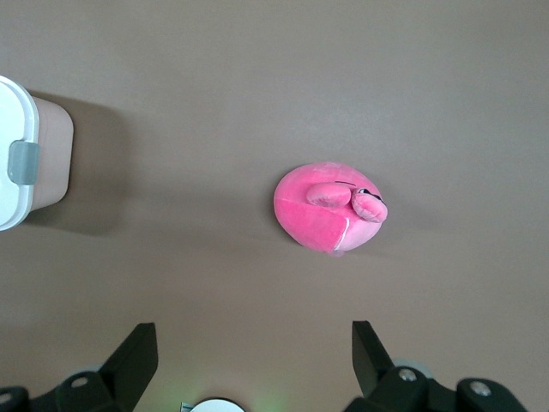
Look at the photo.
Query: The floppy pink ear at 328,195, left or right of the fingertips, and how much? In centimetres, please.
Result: 8.5 cm to the right
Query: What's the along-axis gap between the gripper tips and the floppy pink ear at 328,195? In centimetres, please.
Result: ~29.4 cm
